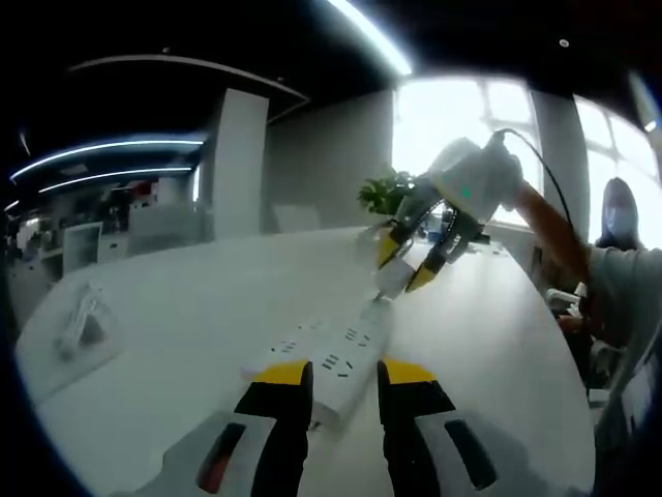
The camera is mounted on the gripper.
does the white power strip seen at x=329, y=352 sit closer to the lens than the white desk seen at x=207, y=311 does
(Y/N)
Y
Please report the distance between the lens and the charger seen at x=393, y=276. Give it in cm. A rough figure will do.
The camera is 27 cm from the charger seen at x=393, y=276.
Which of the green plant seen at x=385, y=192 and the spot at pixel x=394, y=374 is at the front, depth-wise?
The spot at pixel x=394, y=374 is the nearer one.
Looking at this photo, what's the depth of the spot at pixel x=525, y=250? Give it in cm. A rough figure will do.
Roughly 164 cm.
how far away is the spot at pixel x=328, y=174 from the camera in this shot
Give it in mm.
Somewhere near 2726 mm.
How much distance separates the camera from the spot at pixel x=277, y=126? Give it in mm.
Roughly 3080 mm.
